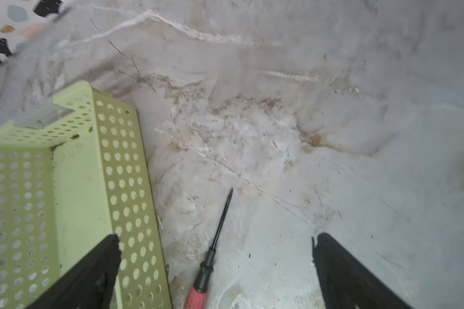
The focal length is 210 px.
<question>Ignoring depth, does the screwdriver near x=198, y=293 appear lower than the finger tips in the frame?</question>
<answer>yes</answer>
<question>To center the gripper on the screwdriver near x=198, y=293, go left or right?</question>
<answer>left</answer>
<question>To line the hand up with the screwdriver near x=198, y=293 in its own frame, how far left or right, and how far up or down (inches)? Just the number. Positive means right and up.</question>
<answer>(-0.7, -6.8)</answer>
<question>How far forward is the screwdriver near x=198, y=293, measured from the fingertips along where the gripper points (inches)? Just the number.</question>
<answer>2.7</answer>
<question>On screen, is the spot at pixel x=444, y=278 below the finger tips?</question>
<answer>yes</answer>
